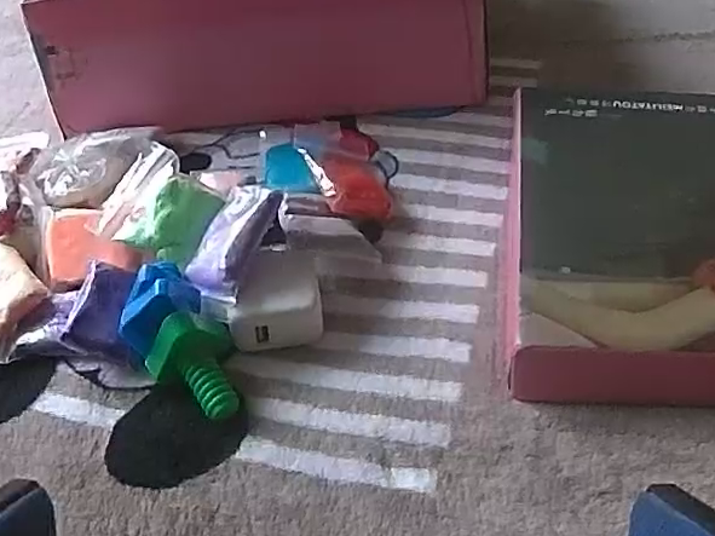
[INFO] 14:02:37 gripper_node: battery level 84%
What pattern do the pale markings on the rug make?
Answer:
Parallel stripes
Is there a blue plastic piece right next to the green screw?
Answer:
Yes, there is.
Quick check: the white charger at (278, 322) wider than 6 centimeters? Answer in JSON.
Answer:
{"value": false}
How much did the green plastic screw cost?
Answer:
The photo can't show what the green plastic screw cost.
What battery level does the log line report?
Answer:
The log line reports a battery level of 84%.
